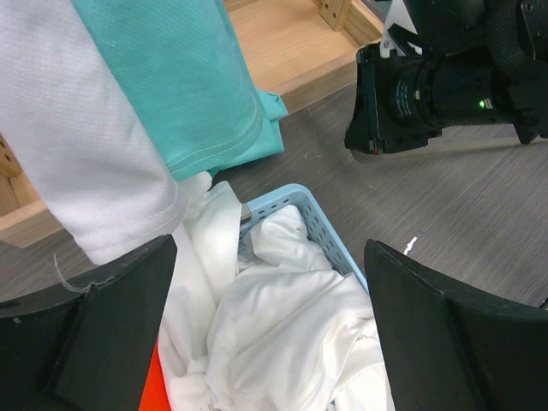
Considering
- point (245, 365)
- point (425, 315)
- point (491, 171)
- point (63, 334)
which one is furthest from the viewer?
point (491, 171)

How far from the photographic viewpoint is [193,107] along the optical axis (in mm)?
158

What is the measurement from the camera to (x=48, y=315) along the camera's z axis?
66 mm

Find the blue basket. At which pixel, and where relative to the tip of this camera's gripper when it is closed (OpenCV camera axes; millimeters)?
[300, 200], offset (30, -23, 215)

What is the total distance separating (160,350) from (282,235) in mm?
158

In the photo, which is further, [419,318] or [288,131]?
[288,131]

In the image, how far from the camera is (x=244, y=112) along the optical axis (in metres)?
0.180

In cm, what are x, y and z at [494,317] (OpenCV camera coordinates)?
(4.3, 2.2, 6.5)

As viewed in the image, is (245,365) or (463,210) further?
(463,210)

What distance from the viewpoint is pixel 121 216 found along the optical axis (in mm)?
150

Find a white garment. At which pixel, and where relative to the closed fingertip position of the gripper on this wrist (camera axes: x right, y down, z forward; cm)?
[76,154], offset (-7.2, -3.7, -2.4)

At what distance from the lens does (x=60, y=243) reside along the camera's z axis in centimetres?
40.4

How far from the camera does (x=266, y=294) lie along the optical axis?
0.272 metres

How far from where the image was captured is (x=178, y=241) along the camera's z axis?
11.80 inches

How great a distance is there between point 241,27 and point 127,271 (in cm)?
53.6

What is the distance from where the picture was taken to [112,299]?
0.092 m

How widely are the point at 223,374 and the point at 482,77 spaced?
0.270 metres

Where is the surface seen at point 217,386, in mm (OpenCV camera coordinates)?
(-43, 136, 252)

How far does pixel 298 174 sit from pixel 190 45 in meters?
0.325
